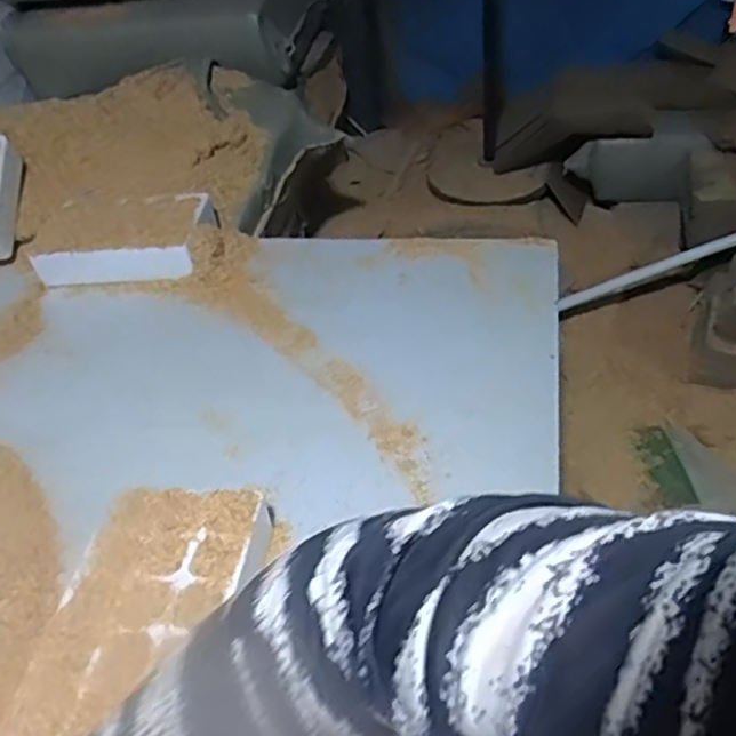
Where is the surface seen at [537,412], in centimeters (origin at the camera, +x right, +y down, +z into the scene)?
(23.5, 6.1, 100.4)

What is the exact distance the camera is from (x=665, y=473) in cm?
184.7

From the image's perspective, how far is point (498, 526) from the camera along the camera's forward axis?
0.268 meters

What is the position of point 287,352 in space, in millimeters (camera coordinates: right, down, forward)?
(-127, -25, 1152)

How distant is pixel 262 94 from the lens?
169.0cm

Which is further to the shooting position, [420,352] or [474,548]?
[420,352]

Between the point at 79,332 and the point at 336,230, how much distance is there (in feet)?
4.204

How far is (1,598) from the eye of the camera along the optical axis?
0.864m

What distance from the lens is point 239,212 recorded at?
1550mm

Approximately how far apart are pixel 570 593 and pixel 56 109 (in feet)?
5.647

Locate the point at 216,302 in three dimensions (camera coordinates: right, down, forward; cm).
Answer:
(-26.2, -11.4, 127.1)

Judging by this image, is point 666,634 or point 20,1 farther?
point 20,1

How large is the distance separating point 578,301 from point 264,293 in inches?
45.01

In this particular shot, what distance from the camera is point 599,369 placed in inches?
81.84

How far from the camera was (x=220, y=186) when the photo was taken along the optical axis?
60.67 inches

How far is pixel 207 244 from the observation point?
53.35 inches

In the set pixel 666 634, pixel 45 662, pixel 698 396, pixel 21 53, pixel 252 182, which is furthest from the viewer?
pixel 21 53

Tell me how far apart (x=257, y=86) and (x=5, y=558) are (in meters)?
1.202

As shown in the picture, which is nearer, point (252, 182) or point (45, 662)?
point (45, 662)

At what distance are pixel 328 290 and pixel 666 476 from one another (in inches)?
42.46

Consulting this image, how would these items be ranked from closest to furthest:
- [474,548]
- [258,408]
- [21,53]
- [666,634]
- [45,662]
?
[666,634], [474,548], [45,662], [258,408], [21,53]

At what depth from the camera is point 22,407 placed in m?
1.118

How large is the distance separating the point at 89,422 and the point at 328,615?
90.4 centimetres
